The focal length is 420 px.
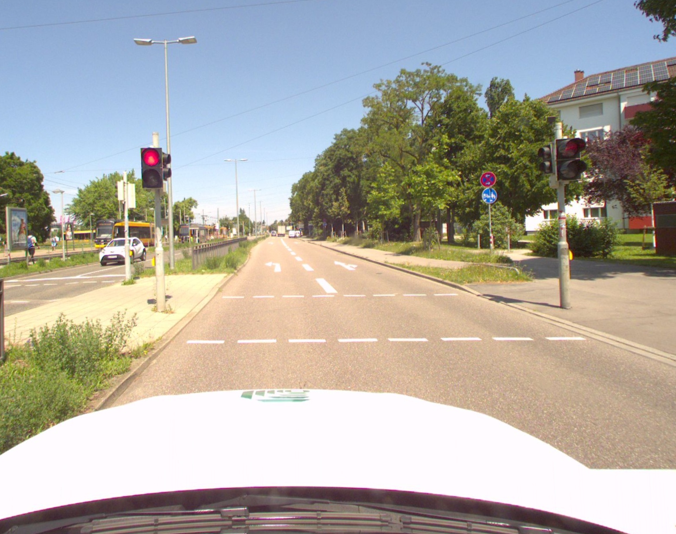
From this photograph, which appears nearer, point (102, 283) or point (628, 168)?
point (102, 283)

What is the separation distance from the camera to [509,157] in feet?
103

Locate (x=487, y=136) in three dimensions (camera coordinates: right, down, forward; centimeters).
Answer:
(1100, -989, 3358)

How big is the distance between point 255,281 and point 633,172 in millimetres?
26635

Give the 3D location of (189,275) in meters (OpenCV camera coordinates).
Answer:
(-4.99, 0.30, 13.51)

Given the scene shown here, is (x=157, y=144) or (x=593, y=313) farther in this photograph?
(x=593, y=313)

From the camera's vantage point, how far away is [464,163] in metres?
35.4

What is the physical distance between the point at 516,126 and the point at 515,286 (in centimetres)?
2263

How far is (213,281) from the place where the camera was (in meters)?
11.8

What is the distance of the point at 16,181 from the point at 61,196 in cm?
4944

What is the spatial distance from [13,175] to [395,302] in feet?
232

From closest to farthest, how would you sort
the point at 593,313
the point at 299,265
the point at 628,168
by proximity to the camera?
the point at 593,313 → the point at 299,265 → the point at 628,168

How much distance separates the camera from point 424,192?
21.9 m

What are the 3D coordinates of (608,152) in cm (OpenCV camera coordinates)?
(1865, -814, 3276)

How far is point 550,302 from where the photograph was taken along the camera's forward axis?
29.5 feet

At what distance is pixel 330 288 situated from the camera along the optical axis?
11.2 m

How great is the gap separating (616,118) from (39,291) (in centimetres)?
5291

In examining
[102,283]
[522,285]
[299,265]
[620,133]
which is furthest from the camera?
[620,133]

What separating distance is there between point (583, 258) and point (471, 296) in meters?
10.1

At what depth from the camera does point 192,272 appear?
1420 cm

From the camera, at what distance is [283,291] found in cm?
1056

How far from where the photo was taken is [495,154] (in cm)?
3064
